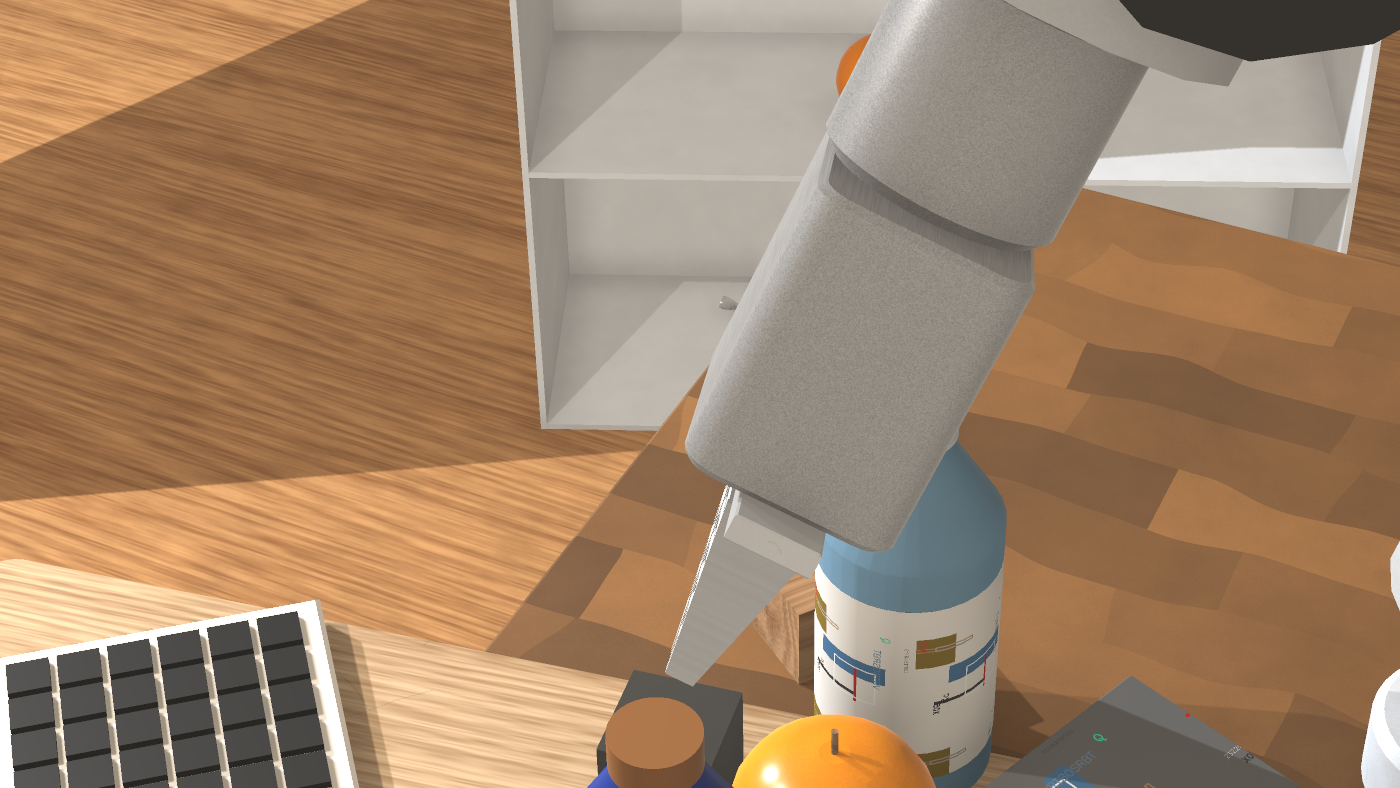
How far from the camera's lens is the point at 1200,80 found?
19.91 inches

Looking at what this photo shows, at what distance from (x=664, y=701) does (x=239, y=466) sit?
5.307 ft

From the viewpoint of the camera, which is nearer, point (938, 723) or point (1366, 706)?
point (938, 723)

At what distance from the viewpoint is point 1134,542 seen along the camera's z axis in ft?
3.557

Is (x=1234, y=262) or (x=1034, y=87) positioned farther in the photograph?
(x=1234, y=262)

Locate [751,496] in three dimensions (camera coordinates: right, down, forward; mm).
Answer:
(10, 20, 534)

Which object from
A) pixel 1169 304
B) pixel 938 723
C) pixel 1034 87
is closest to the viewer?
pixel 1034 87

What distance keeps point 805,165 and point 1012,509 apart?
1172mm

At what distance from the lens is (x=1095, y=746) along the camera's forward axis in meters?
0.958

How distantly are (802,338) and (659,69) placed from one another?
187.0cm

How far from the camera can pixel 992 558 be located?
3.000 feet

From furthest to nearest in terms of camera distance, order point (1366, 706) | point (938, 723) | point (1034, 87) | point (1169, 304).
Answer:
point (1169, 304)
point (1366, 706)
point (938, 723)
point (1034, 87)

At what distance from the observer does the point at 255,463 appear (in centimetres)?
239.3

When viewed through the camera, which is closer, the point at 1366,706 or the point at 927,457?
the point at 927,457

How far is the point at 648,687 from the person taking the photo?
96.6 cm

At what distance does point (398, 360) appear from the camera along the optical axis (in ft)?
8.219

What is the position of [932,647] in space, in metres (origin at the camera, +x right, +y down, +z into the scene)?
(0.080, 0.087, 0.922)

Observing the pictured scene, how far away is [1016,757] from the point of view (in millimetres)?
994

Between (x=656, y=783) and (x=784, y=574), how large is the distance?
268mm

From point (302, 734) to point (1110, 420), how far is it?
0.376 m

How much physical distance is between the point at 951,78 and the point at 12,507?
195.9cm

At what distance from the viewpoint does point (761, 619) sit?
3.411 ft

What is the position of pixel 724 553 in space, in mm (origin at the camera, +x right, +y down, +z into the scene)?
(5, 33, 552)
